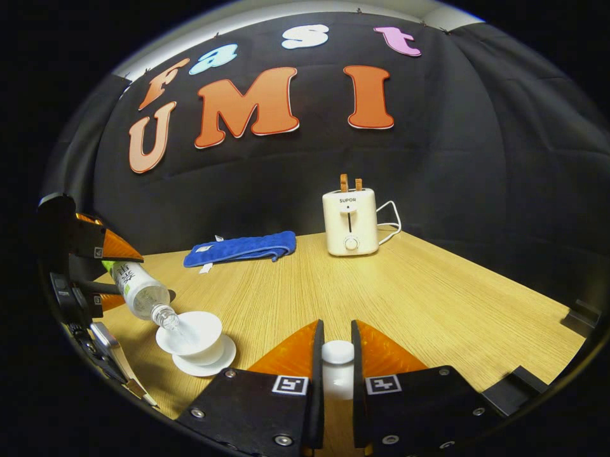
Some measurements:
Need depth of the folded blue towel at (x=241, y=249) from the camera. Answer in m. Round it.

0.56

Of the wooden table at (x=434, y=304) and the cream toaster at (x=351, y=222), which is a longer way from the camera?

cream toaster

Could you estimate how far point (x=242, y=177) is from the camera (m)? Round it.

0.64

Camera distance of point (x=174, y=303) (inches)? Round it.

12

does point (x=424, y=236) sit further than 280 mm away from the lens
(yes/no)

Yes.

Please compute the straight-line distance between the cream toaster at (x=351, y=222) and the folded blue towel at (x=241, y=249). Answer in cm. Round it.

32

